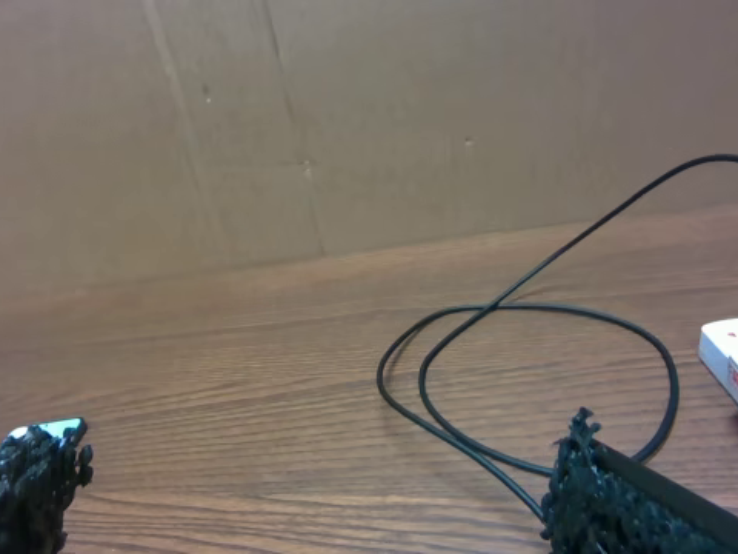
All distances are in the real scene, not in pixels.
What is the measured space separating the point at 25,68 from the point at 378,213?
48.6 cm

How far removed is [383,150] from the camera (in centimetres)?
59.0

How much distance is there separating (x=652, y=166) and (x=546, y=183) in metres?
0.11

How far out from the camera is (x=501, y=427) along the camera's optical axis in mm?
344

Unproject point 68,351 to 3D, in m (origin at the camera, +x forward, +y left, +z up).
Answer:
(0.548, 0.351, -0.087)

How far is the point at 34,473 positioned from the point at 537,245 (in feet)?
1.81

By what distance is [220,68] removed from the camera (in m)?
0.57

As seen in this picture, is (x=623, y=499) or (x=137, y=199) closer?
(x=623, y=499)

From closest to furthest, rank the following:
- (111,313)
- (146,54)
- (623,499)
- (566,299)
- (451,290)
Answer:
(623,499) → (566,299) → (451,290) → (146,54) → (111,313)

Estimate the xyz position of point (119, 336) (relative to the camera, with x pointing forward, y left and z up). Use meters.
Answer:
(0.561, 0.295, -0.070)

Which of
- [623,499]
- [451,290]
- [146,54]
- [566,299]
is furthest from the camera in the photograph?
[146,54]

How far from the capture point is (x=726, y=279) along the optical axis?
0.45 m

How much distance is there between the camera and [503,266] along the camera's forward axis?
540 mm

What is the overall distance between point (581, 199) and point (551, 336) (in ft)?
0.78

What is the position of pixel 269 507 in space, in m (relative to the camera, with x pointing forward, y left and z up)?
(0.313, 0.064, -0.147)

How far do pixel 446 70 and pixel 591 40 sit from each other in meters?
0.14

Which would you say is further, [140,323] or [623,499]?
[140,323]

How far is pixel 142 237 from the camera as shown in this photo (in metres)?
0.68

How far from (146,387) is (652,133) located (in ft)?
1.89

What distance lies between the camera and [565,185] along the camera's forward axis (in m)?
0.59

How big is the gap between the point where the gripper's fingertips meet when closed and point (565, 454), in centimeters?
4.7

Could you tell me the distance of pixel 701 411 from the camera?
0.33 m

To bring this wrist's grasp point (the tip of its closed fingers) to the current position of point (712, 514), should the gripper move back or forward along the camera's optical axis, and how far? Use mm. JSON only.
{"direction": "back", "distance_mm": 26}

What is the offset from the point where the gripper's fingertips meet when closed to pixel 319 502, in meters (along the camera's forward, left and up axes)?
(0.217, 0.022, -0.107)

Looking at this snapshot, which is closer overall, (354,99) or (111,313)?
(354,99)

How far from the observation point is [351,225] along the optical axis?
2.085ft

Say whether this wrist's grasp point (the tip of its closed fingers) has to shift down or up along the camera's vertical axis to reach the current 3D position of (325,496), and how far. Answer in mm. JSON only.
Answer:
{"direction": "down", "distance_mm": 104}
